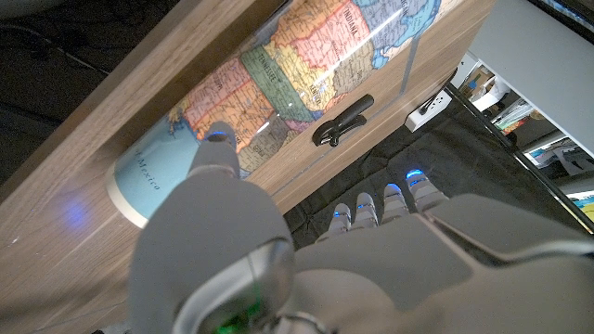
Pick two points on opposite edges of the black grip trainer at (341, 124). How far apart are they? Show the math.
Physical size ≈ 16.1 cm
Edge pixels: (315, 145), (374, 99)
Apparent size = √((374 − 315)² + (145 − 99)²) = 75 px
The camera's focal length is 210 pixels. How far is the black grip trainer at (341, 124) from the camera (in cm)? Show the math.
Depth = focal length × physical size ÷ apparent size = 210 × 16.1 ÷ 75 = 45.1 cm
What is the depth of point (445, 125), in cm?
82.8
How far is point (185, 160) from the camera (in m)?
0.199
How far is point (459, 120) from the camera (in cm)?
81.5
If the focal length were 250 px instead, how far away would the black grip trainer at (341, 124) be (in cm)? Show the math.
Depth = focal length × physical size ÷ apparent size = 250 × 16.1 ÷ 75 = 53.7 cm
